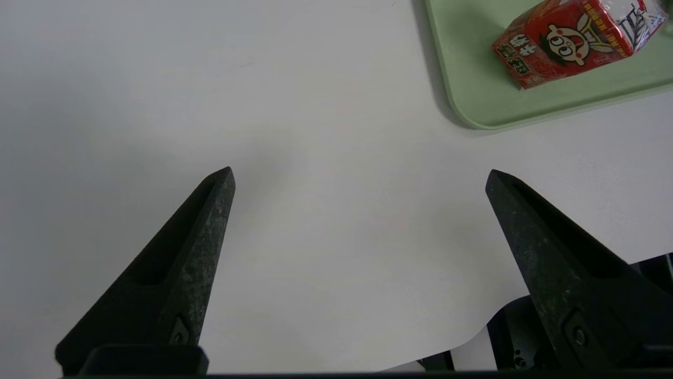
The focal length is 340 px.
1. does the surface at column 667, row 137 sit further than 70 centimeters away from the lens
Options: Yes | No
No
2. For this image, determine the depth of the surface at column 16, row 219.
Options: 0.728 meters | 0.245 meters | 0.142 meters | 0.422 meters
0.245 meters
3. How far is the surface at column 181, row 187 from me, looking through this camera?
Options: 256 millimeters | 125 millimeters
256 millimeters
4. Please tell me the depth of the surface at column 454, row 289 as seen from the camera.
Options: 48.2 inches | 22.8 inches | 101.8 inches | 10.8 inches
10.8 inches
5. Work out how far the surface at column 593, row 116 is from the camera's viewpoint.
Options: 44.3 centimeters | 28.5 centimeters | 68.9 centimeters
28.5 centimeters
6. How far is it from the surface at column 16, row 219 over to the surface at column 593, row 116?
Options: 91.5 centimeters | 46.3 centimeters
46.3 centimeters
